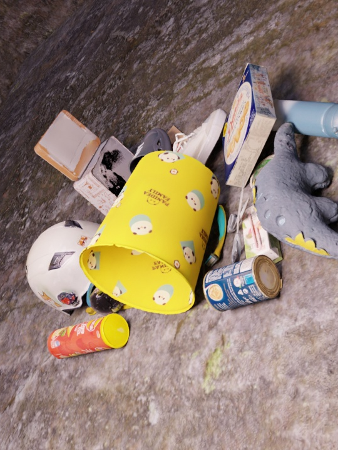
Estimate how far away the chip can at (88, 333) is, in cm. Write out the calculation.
Edge pixels: (46, 343), (129, 328)
Actual span across the line of sight ≈ 18.4 cm
Span in the image = √((129 - 46)² + (343 - 328)²) = 84 px
Focal length ≈ 570 px
Depth = focal length · actual span / span in the image = 570 · 18.4 / 84 = 124.9 cm
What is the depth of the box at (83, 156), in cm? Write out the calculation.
Edge pixels: (50, 124), (122, 187)
Actual span across the line of sight ≈ 24.3 cm
Span in the image = √((122 - 50)² + (187 - 124)²) = 96 px
Depth = focal length · actual span / span in the image = 570 · 24.3 / 96 = 144.3 cm
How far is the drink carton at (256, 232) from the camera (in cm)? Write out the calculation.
Edge pixels: (252, 205), (278, 262)
Actual span across the line of sight ≈ 11.1 cm
Span in the image = √((278 - 252)² + (262 - 205)²) = 63 px
Depth = focal length · actual span / span in the image = 570 · 11.1 / 63 = 100.4 cm
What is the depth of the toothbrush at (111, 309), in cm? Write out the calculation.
Edge pixels: (86, 312), (129, 306)
Actual span across the line of sight ≈ 9.8 cm
Span in the image = √((129 - 86)² + (312 - 306)²) = 43 px
Depth = focal length · actual span / span in the image = 570 · 9.8 / 43 = 129.9 cm
